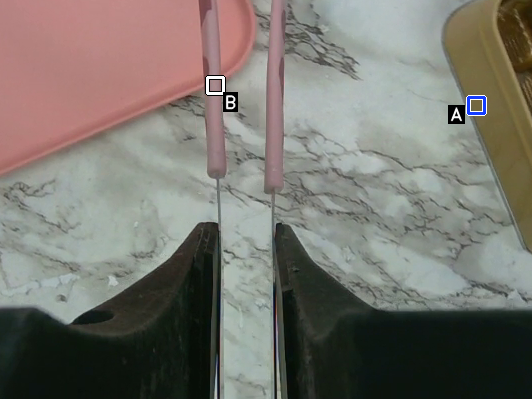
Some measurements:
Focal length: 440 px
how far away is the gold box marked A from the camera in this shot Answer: roughly 27.2 cm
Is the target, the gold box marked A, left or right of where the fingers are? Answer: right
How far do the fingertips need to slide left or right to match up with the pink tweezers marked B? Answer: left by 1.0 cm
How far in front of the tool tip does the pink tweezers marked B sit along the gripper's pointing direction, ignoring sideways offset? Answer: roughly 2.8 cm
